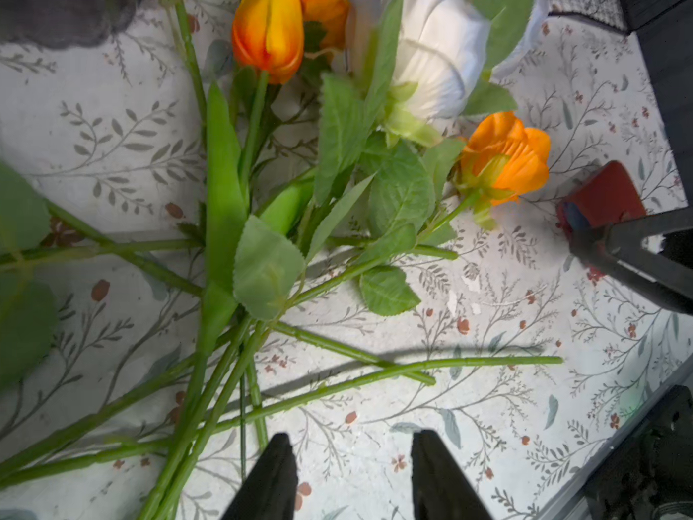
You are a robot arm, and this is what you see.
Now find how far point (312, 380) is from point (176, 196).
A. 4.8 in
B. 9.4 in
A
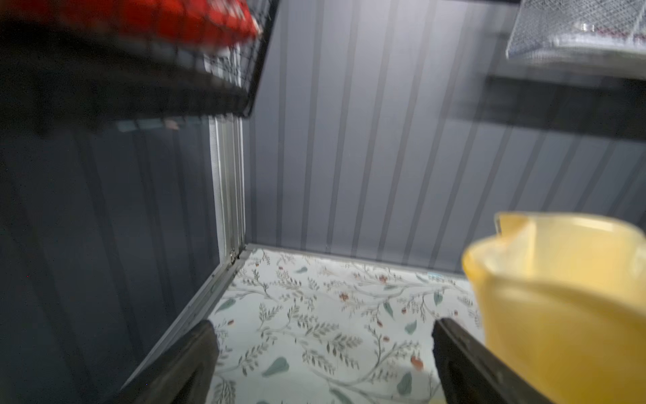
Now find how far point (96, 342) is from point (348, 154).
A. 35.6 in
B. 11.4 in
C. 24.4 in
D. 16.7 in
D
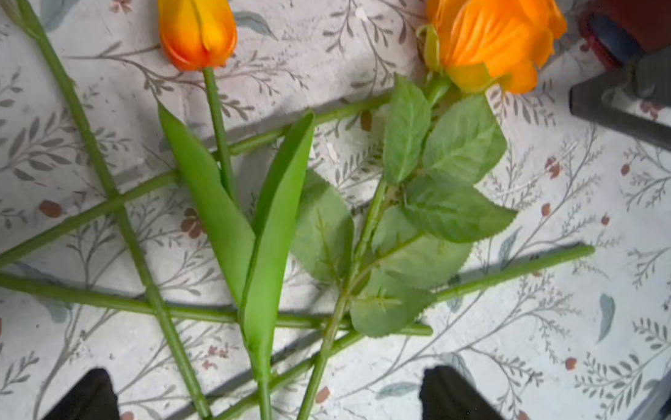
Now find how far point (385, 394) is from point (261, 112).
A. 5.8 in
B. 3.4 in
A
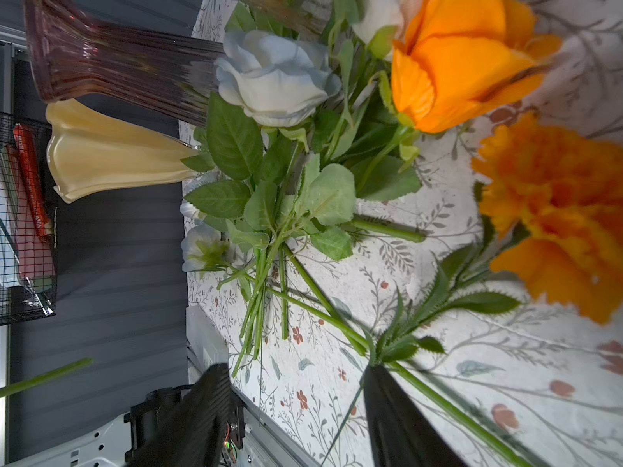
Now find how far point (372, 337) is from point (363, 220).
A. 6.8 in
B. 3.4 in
B
